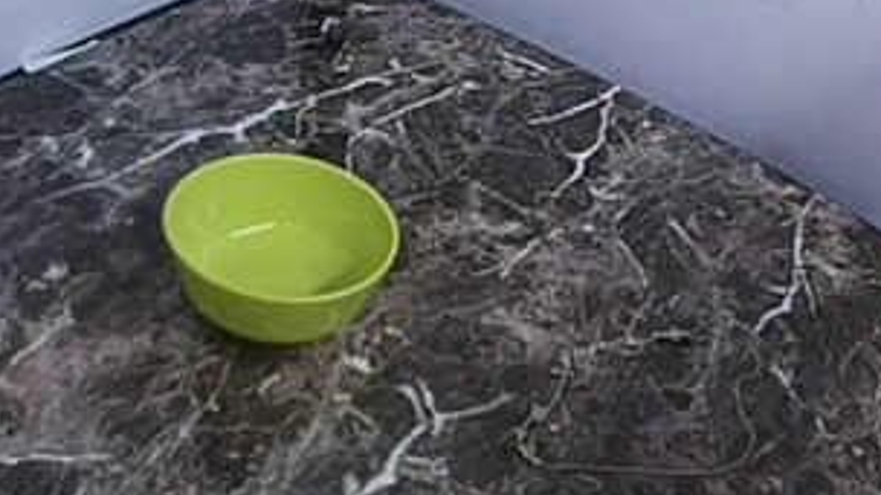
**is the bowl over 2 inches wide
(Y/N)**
Y.

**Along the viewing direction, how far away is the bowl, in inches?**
20.5

